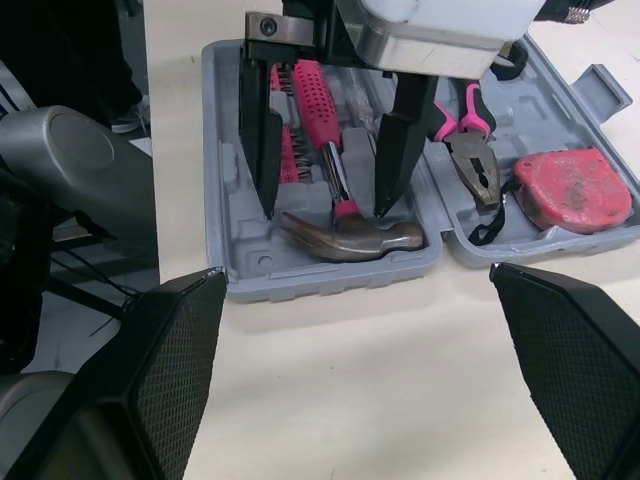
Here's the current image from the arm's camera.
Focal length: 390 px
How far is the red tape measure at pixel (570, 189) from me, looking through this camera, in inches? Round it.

9 in from the camera.

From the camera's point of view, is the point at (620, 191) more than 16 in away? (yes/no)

no

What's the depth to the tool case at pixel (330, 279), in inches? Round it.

Its depth is about 8 in.

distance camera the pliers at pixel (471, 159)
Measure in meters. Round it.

The pliers at pixel (471, 159) sits about 0.24 m away.

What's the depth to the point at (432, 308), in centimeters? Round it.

I'd estimate 20 cm.

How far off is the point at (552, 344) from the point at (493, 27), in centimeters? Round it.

8 cm

